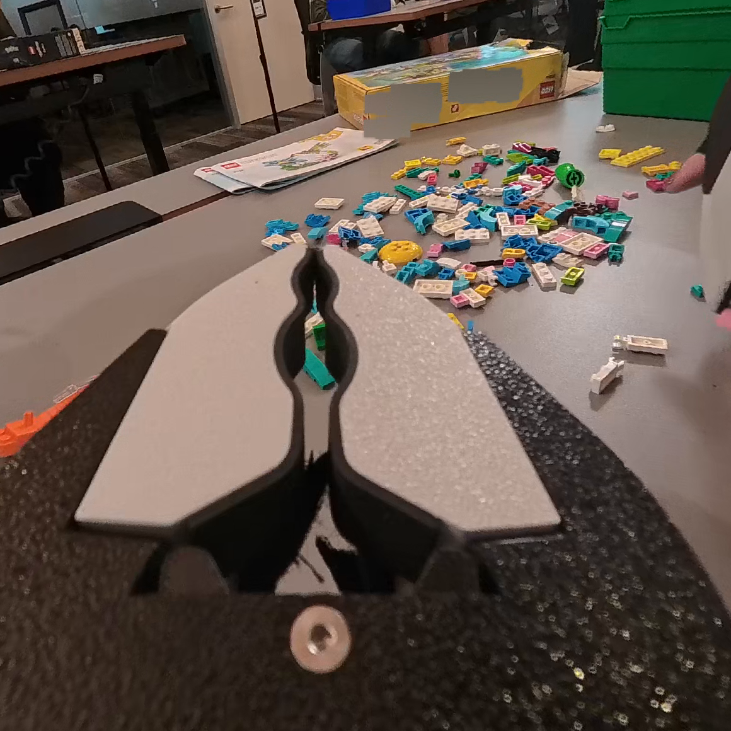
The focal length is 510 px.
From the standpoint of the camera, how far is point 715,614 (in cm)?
6.5

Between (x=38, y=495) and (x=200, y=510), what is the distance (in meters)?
0.022

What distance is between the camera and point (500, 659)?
0.055 metres

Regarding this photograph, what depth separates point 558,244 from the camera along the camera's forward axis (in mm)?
346

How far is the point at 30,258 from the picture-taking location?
44.0cm

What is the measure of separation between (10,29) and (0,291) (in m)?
1.696

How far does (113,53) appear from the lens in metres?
1.379

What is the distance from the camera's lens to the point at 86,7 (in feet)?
9.621

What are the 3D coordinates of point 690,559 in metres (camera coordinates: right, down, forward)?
(0.038, 0.022, 0.069)

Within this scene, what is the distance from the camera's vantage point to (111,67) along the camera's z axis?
4.619 ft

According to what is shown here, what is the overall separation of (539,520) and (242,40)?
4.680 metres

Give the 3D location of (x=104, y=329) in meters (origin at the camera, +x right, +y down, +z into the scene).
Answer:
(-0.180, -0.026, 0.330)

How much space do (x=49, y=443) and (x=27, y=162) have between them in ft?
5.646

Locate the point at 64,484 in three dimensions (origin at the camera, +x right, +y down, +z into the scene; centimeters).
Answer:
(-4.1, 1.5, 6.7)

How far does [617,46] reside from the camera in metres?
0.526

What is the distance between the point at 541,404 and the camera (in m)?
0.086
